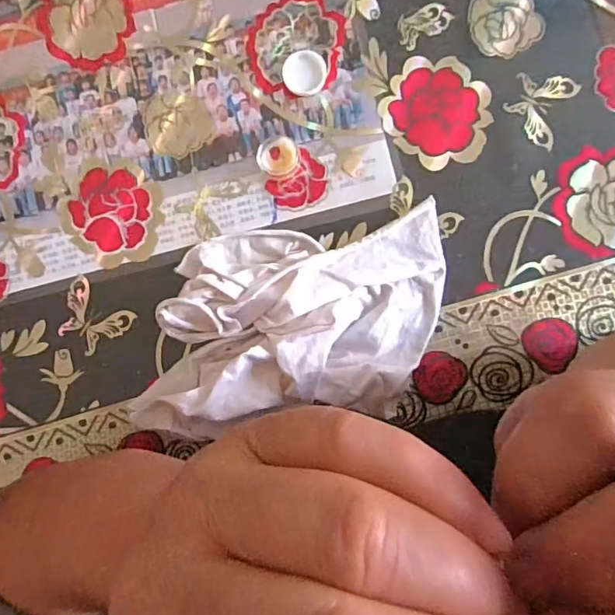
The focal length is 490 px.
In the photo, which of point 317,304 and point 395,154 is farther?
point 395,154

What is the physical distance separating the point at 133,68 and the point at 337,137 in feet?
0.53

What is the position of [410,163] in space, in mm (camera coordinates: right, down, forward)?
(74, -103, 360)

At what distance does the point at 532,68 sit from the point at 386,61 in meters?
0.10

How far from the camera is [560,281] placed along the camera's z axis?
35.5 centimetres

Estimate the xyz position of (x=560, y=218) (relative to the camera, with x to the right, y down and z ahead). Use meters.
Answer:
(0.179, -0.063, 0.358)

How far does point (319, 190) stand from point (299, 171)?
0.066ft

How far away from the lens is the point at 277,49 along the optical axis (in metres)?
0.37

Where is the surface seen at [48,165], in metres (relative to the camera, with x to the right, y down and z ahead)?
(-0.192, -0.106, 0.362)

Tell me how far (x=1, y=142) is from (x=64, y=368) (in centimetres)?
17.5

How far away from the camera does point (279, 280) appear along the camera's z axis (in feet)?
1.08

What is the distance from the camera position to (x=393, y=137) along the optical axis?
36.0 centimetres

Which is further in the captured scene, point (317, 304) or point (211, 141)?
point (211, 141)

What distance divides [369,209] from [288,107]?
96 mm

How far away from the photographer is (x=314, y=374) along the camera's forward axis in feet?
1.02

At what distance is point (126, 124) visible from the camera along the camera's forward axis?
0.36 metres

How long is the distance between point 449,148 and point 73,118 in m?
0.28

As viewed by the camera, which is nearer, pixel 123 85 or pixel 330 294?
pixel 330 294

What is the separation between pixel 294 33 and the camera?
36.6 cm

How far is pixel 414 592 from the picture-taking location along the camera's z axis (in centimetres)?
7.7

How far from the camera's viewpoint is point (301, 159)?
357 millimetres
